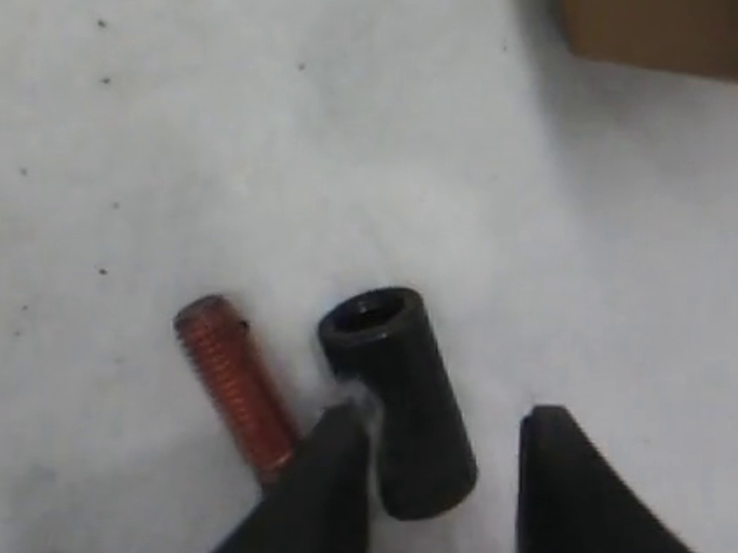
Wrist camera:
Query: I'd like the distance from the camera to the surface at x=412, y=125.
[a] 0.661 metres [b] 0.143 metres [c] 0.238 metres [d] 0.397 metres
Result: [b] 0.143 metres
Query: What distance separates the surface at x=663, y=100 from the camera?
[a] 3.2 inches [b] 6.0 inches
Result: [b] 6.0 inches
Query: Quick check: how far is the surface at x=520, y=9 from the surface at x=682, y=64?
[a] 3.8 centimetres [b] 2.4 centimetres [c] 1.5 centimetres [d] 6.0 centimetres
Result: [a] 3.8 centimetres
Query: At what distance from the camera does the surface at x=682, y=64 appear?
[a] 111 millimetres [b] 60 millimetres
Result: [a] 111 millimetres
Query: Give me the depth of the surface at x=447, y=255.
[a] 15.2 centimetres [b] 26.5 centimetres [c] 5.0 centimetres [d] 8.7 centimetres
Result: [a] 15.2 centimetres
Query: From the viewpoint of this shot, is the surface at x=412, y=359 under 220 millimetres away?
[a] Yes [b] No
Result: [a] Yes
